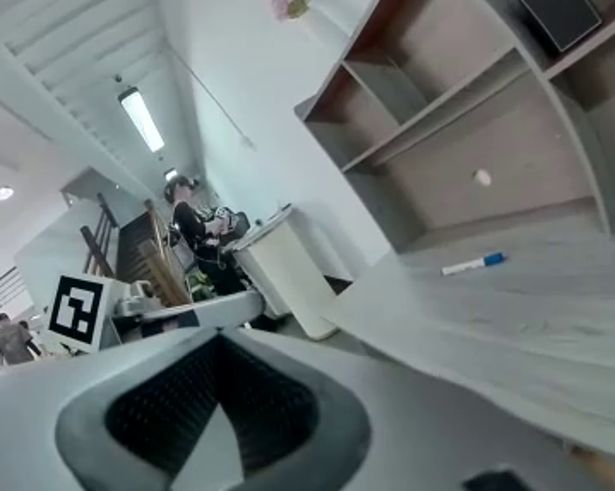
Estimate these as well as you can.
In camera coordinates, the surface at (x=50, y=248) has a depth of 2.6 m.
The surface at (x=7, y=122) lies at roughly 1.3 m from the camera.
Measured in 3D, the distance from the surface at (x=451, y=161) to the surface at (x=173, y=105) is 3.2 m.
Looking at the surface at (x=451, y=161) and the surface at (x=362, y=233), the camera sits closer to the surface at (x=451, y=161).
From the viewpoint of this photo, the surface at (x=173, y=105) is 2.7 m away.
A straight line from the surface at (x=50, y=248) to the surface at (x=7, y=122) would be 2.1 m long.
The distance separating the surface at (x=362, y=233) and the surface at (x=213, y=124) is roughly 1.8 m.
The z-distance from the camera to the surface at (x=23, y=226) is 2.4 m.
